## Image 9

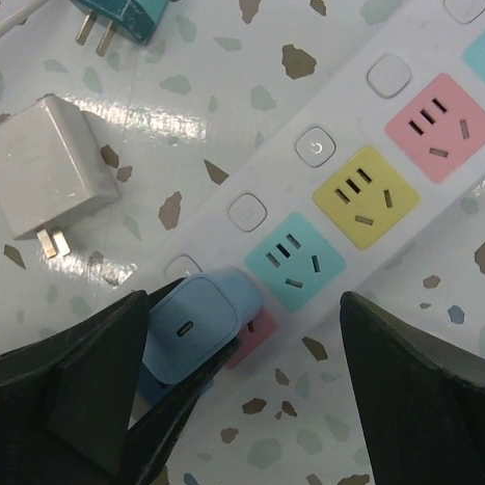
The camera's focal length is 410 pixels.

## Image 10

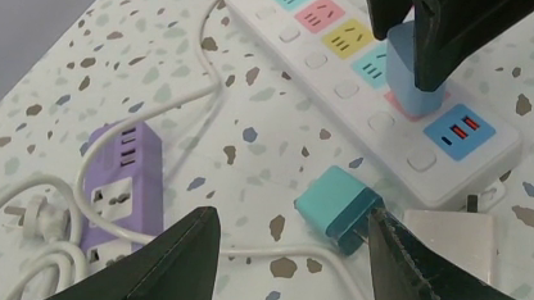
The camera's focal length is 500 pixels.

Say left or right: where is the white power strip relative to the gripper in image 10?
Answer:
Right
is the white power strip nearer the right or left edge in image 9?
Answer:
Right
